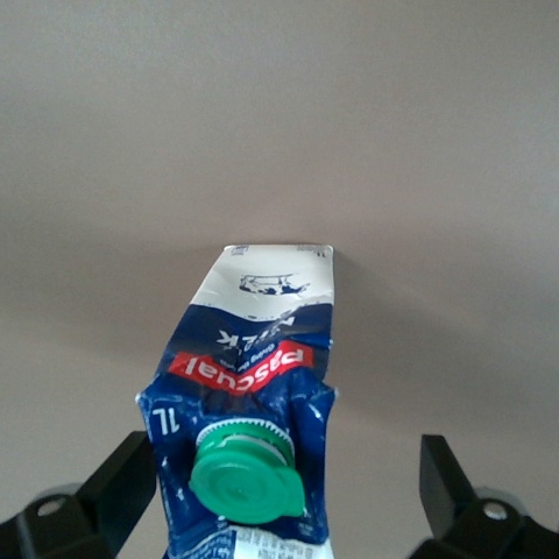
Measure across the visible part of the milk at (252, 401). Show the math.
Real size ≈ 6.0 cm
Endpoints: (138, 401), (334, 401)
Size in pixels = 334 − 138 = 196 px
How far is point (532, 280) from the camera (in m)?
0.32
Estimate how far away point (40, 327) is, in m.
0.33
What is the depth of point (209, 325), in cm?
19.3
